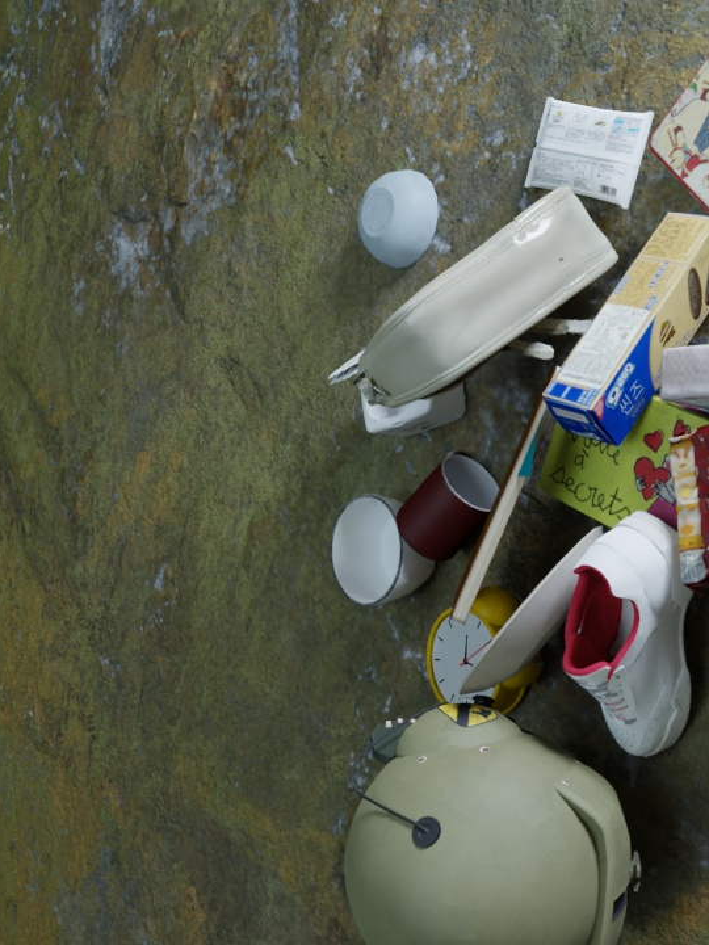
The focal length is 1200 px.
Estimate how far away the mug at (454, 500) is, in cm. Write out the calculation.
Edge pixels: (485, 468), (412, 549)
Real size ~ 11.0 cm
Apparent size = sqrt((485 - 412)**2 + (549 - 468)**2) = 109 px
Distance from the camera = focal length * real size / apparent size = 1200 * 11.0 / 109 = 121.1 cm
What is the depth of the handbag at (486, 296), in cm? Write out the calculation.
Edge pixels: (371, 388), (593, 219)
Real size ~ 25.2 cm
Apparent size = sqrt((593 - 371)**2 + (388 - 219)**2) = 279 px
Distance from the camera = focal length * real size / apparent size = 1200 * 25.2 / 279 = 108.4 cm
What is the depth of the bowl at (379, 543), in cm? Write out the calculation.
Edge pixels: (347, 503), (402, 597)
Real size ~ 11.3 cm
Apparent size = sqrt((402 - 347)**2 + (597 - 503)**2) = 109 px
Distance from the camera = focal length * real size / apparent size = 1200 * 11.3 / 109 = 124.4 cm
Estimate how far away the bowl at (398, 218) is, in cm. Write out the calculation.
Edge pixels: (400, 169), (400, 268)
Real size ~ 10.7 cm
Apparent size = 268 - 169 = 99 px
Distance from the camera = focal length * real size / apparent size = 1200 * 10.7 / 99 = 129.7 cm
